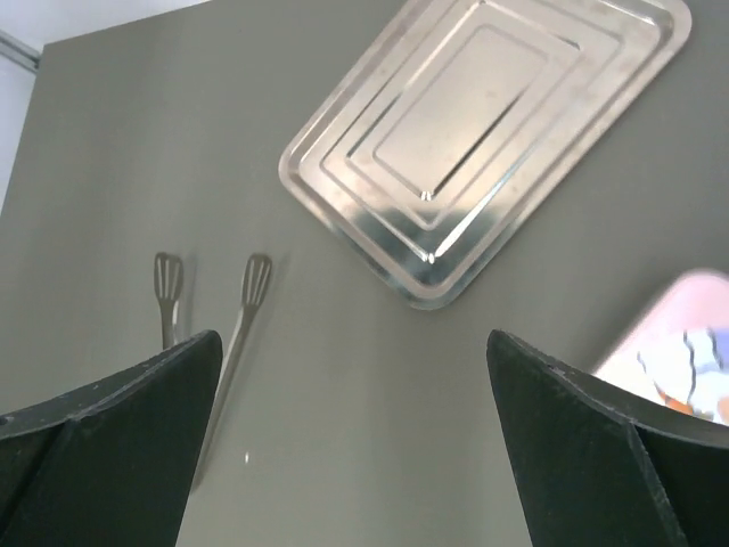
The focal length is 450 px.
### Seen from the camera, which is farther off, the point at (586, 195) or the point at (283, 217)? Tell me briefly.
My answer is the point at (283, 217).

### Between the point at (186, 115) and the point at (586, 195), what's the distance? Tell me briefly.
Just about 504 millimeters.

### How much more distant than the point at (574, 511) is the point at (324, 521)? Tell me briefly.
That's about 324 millimeters.

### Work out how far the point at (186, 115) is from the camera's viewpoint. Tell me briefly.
The point at (186, 115) sits about 597 millimeters away.

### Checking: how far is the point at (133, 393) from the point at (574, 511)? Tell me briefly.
Roughly 93 millimeters in a straight line.

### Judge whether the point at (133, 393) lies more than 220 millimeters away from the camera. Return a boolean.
false

